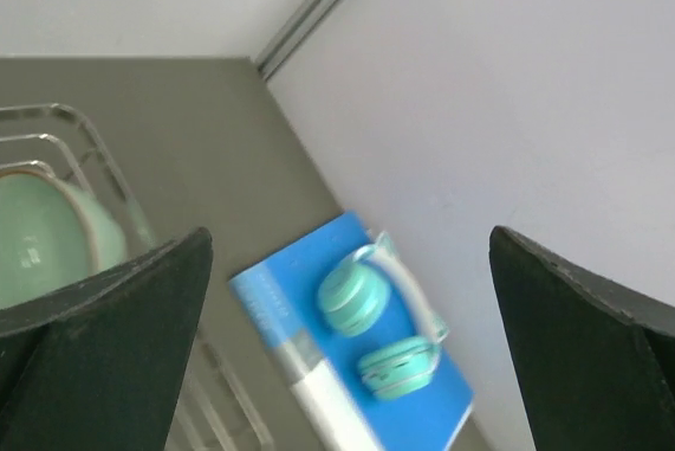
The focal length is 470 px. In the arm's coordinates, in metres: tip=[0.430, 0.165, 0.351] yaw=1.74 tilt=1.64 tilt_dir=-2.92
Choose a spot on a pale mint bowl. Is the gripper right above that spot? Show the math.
Pale mint bowl: at (31, 238)
Where the gripper would land: (71, 450)
Gap right in the image ≈ -0.090 m
Gap up in the image ≈ 0.093 m
Image right, in the arm's axes = (cos(yaw), sin(yaw)) = (cos(1.74), sin(1.74)) = (-0.168, 0.986)
Image up, in the arm's axes = (-sin(yaw), cos(yaw)) = (-0.986, -0.168)
Move = gap right × image right + gap up × image up = -0.090 × (-0.168, 0.986) + 0.093 × (-0.986, -0.168) = (-0.077, -0.104) m
New position = tip + move = (0.430, 0.165) + (-0.077, -0.104) = (0.353, 0.061) m
Distance to move = √((-0.077)² + (-0.104)²) = 0.129 m
Lined up (within 0.02 m)? 0.129 ≥ 0.02, so no
